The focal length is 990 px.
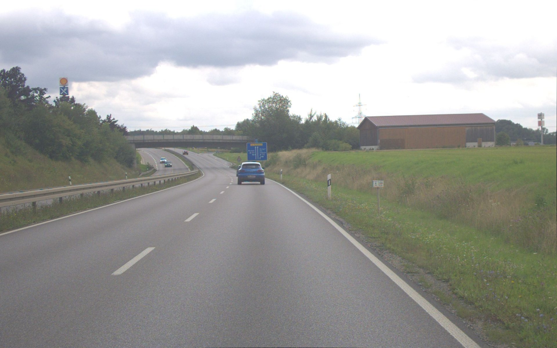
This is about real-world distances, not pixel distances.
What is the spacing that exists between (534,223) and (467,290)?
9.10 meters

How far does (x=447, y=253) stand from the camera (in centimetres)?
1657

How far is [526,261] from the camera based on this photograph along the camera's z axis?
15862mm

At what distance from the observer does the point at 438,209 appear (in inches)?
1252

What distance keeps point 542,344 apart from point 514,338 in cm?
52

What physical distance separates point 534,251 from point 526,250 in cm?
76

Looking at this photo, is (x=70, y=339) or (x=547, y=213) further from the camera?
(x=547, y=213)

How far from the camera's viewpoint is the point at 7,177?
76893 millimetres

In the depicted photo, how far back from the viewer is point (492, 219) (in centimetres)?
2424

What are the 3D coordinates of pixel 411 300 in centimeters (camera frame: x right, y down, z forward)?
(148, 141, 1086)

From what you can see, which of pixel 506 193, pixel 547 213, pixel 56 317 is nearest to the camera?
pixel 56 317

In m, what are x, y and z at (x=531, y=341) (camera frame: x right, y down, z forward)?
(2.16, 1.44, 8.40)

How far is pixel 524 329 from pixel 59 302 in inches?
192

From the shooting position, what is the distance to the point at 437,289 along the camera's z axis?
11.9 m

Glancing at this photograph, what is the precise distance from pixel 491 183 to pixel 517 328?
909 inches

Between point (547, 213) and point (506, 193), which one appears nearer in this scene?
point (547, 213)

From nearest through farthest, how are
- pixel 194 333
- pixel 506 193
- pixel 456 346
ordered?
1. pixel 456 346
2. pixel 194 333
3. pixel 506 193

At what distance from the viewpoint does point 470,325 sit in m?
9.48

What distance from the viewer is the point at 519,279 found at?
1335cm

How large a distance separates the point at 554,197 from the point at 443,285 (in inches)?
469

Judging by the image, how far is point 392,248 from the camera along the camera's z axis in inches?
676

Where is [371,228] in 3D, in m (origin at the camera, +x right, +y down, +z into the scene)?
(2.13, 1.29, 22.24)

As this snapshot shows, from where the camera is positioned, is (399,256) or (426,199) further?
(426,199)
